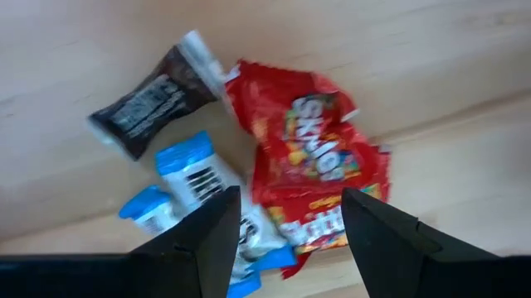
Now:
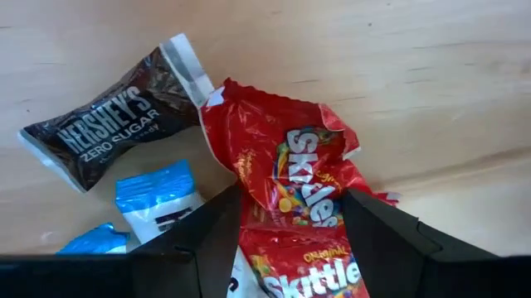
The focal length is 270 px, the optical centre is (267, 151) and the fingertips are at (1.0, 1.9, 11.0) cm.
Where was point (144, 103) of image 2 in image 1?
[169, 87]
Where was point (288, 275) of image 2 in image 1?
[299, 220]
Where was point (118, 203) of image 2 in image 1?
[159, 168]
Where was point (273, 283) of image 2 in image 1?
[287, 228]
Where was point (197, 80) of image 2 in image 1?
[208, 65]
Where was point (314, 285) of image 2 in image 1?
[320, 227]
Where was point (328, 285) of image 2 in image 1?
[333, 227]
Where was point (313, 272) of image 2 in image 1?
[319, 217]
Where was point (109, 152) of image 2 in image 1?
[149, 128]
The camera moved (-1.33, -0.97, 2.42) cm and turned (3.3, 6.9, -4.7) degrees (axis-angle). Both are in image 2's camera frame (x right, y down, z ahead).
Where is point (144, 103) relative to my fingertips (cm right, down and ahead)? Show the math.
In image 1: (169, 87)
Lens distortion: small
Corrected for the turn = (169, 87) rotated by (-3.3, -6.9, 4.7) degrees = (137, 91)
Disparity in y = 91 − 103 = -12 px
Pixels from centre = 91 − 151 = -60 px
Depth = (focal length × move down − pixels from centre × move ahead) / disparity = (270 × (-0.97) − (-60) × 2.42) / (-12) = (-261.9 − (-145.2)) / (-12) = -116.7 / (-12) = 9.7 cm
Right of the camera = (x − centre x) × depth / focal length = (144 − 267) × 9.7 / 270 = -4.4 cm
Down from the camera = (y − centre y) × depth / focal length = (103 − 151) × 9.7 / 270 = -1.7 cm
From the fingertips = (right, down, depth) − fingertips = (-4.4, -1.7, 9.7) − (1.0, 1.9, 11.0) = (-5.4, -3.6, -1.3) cm
Between the fingers? no
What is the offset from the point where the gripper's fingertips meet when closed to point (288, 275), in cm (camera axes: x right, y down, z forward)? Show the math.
In image 1: (299, 220)
Lens distortion: small
Corrected for the turn = (299, 220) rotated by (-3.3, -6.9, 4.7) degrees = (260, 237)
Disparity in y = 237 − 275 = -38 px
Pixels from centre = 237 − 151 = 86 px
Depth = (focal length × move down − pixels from centre × move ahead) / disparity = (270 × (-0.97) − 86 × 2.42) / (-38) = (-261.9 − 208.12) / (-38) = -470.02 / (-38) = 12.4 cm
Right of the camera = (x − centre x) × depth / focal length = (288 − 267) × 12.4 / 270 = 1.0 cm
Down from the camera = (y − centre y) × depth / focal length = (275 − 151) × 12.4 / 270 = 5.7 cm
From the fingertips = (right, down, depth) − fingertips = (1.0, 5.7, 12.4) − (1.0, 1.9, 11.0) = (0.0, 3.8, 1.4) cm
Between the fingers? no
